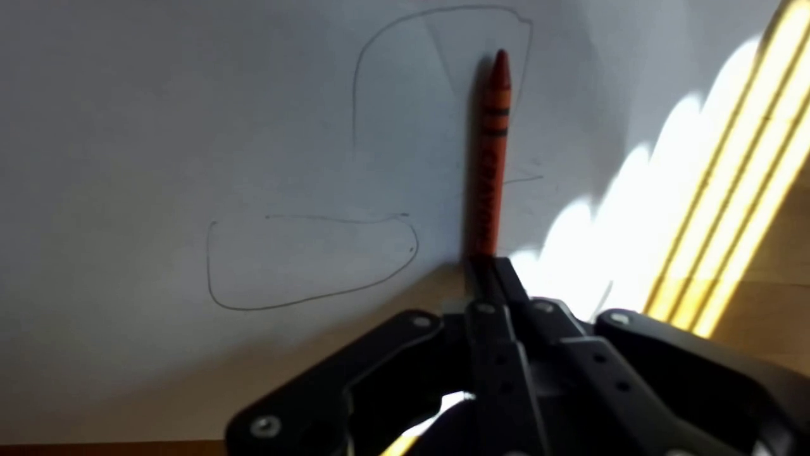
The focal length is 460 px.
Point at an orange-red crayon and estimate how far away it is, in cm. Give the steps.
Position in the image: (498, 84)
Edges: (482, 255), (501, 49)
Apparent size = √((501 - 482)² + (255 - 49)²) = 207 px
Real size ≈ 6.8 cm
Depth = focal length · real size / apparent size = 460 · 6.8 / 207 = 15.1 cm
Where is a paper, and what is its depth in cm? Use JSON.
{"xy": [235, 133], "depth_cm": 13.4}
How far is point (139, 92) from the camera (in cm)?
12.5
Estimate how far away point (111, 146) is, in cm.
12.9
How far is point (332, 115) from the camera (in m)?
0.138
